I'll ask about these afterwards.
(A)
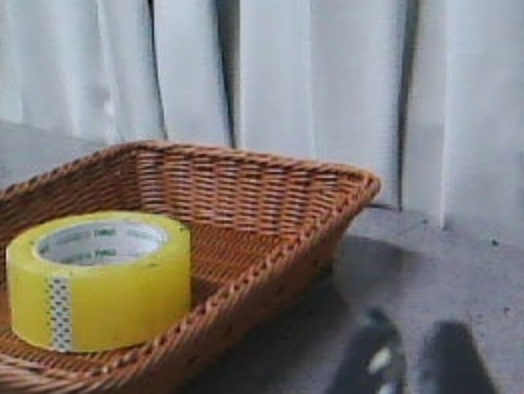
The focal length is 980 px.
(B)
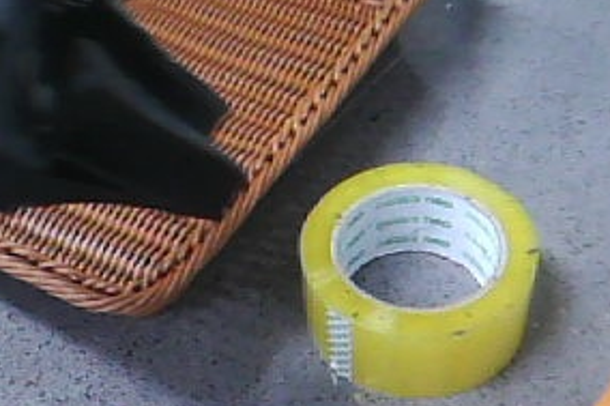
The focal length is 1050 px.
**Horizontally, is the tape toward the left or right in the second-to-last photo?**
left

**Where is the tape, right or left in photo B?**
right

